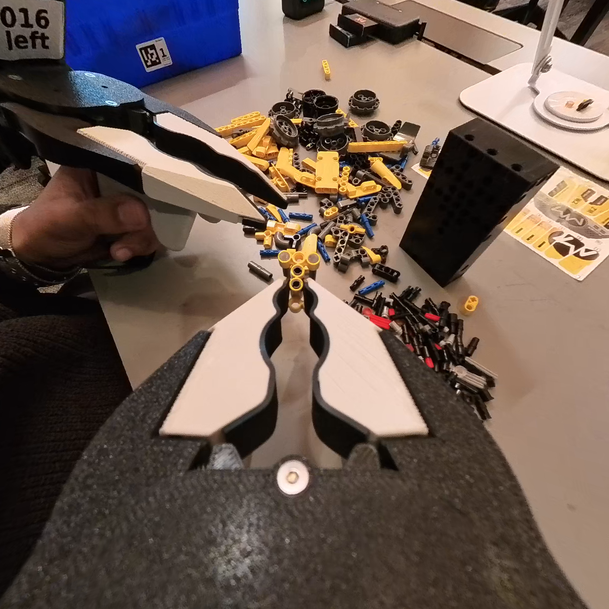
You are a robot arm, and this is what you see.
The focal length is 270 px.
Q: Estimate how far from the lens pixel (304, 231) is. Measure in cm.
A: 25.7 cm.
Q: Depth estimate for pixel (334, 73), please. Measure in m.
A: 0.407 m.
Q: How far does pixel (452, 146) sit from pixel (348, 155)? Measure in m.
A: 0.158 m.
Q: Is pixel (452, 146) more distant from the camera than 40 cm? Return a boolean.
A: False
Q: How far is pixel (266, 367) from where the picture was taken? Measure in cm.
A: 8.1 cm.
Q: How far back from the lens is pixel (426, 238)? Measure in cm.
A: 22.1 cm.
